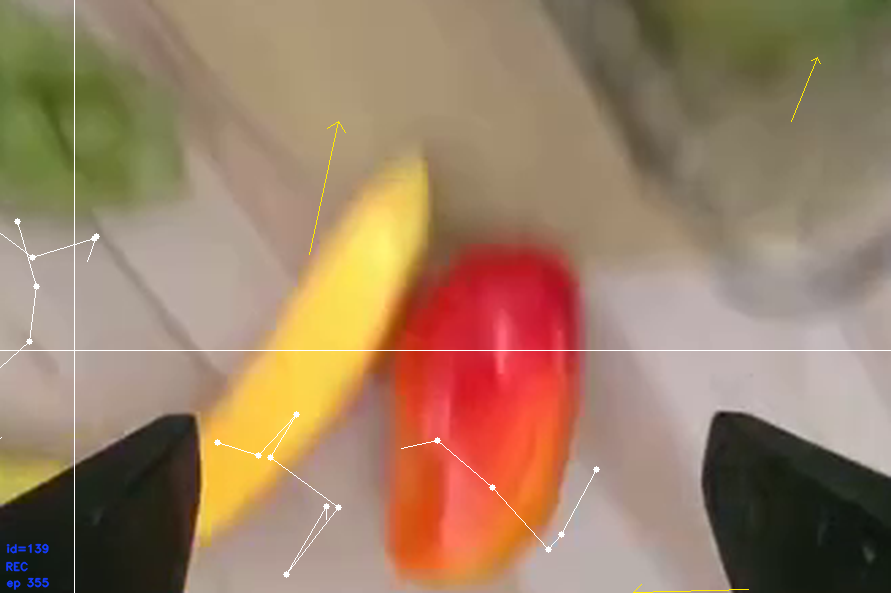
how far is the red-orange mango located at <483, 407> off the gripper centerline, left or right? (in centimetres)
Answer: 2.5 centimeters right
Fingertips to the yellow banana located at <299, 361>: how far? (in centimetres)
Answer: 18.7 centimeters
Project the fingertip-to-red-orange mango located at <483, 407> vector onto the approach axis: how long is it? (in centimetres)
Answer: 15.3 centimeters
